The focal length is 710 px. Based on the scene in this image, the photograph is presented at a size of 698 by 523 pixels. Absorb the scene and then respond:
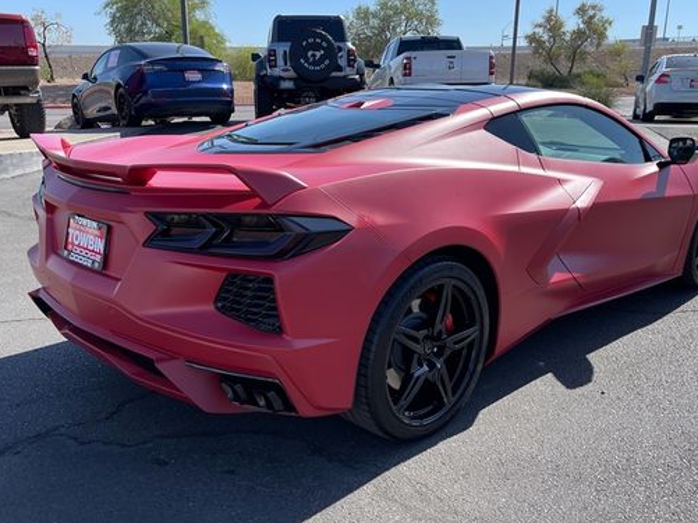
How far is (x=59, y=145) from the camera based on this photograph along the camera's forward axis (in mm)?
3338

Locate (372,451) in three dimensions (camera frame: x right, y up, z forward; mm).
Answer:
(99, -791, 2937)

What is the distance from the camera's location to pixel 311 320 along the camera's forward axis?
2456mm

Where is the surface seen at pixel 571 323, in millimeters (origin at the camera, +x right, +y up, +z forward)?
(1388, -386, 4387)

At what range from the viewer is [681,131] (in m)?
13.5

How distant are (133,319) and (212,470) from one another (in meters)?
0.68

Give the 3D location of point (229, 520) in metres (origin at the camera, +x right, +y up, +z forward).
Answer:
(-0.42, -0.91, 2.47)

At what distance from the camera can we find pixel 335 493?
264 cm

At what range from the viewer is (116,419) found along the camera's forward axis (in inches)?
125

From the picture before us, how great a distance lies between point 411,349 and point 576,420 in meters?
0.89

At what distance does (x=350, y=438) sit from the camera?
3043mm

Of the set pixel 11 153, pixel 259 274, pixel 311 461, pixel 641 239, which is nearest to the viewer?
pixel 259 274

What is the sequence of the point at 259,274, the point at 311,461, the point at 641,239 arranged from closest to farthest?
the point at 259,274 → the point at 311,461 → the point at 641,239

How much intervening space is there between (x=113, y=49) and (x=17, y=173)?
453cm

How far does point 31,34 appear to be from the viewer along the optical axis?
10611 millimetres

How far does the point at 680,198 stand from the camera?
433 centimetres

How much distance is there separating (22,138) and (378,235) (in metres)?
10.9

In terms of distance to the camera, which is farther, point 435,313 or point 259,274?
point 435,313

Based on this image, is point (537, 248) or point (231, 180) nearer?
point (231, 180)

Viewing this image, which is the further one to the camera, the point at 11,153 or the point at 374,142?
the point at 11,153

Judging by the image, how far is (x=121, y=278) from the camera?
265cm

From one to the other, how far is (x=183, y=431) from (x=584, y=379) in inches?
78.4

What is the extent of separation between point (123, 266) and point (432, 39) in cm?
1502
